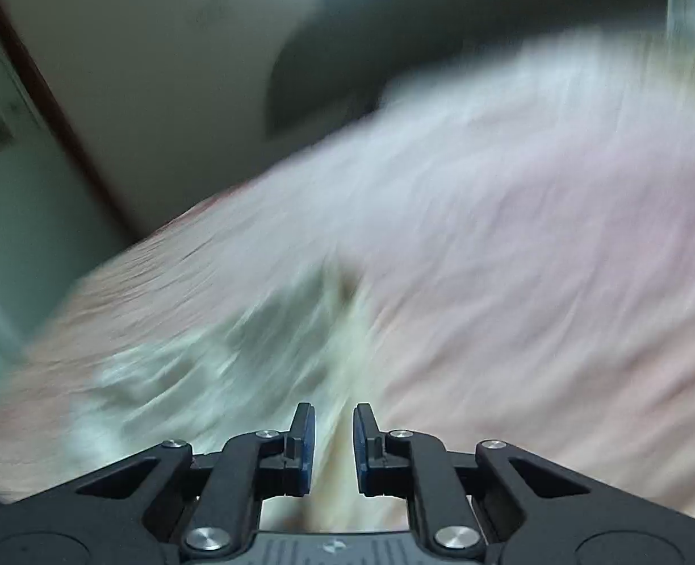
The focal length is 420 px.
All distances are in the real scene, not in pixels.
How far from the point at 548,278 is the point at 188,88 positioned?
1443 millimetres

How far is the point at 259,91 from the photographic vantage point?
4.390 ft

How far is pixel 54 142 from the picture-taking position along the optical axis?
1266 mm

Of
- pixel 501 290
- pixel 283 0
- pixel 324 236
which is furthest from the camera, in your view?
pixel 283 0

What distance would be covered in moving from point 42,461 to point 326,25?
138.8 centimetres

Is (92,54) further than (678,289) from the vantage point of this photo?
Yes

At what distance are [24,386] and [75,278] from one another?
0.868 m

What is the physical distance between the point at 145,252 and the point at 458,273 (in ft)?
2.102

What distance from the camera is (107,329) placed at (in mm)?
518

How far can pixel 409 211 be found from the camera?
385 mm

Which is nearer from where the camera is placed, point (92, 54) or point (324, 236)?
point (324, 236)

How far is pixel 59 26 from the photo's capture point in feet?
3.635

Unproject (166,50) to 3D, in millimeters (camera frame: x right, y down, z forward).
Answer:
(-625, -833, 1230)

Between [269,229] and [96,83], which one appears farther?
[96,83]

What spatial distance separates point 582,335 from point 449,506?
0.573 ft

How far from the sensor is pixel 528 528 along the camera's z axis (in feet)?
0.173

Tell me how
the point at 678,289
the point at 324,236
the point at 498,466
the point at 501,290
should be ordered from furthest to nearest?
the point at 324,236
the point at 501,290
the point at 678,289
the point at 498,466

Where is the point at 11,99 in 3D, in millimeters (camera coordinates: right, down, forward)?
(-1224, -712, 1080)

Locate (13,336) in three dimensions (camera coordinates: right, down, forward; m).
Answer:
(-0.947, 0.133, 0.917)

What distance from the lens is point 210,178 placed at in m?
1.490

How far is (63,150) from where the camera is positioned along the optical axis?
1307 millimetres

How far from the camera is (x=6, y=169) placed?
1.034 meters

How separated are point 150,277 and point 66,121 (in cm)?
122.6
